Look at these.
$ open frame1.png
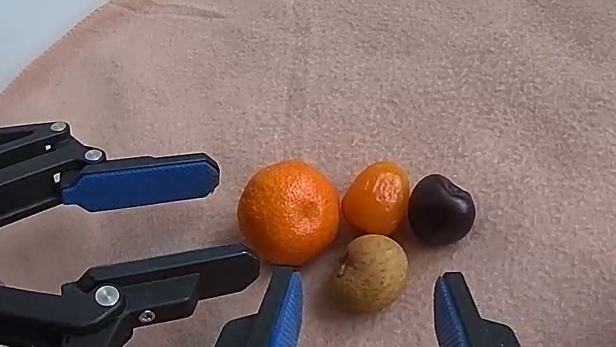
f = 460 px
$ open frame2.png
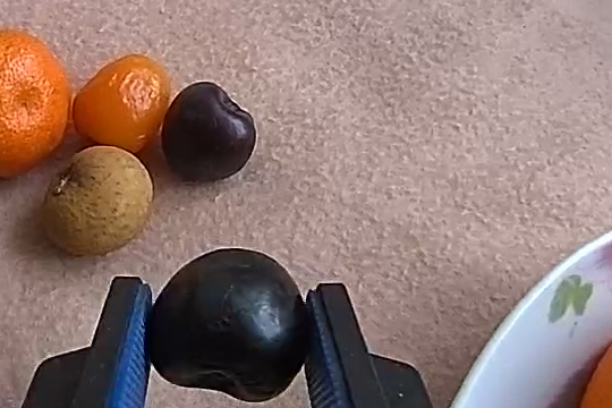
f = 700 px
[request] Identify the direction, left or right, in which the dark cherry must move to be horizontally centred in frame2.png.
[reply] right
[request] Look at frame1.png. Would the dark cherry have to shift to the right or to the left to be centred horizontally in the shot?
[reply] left
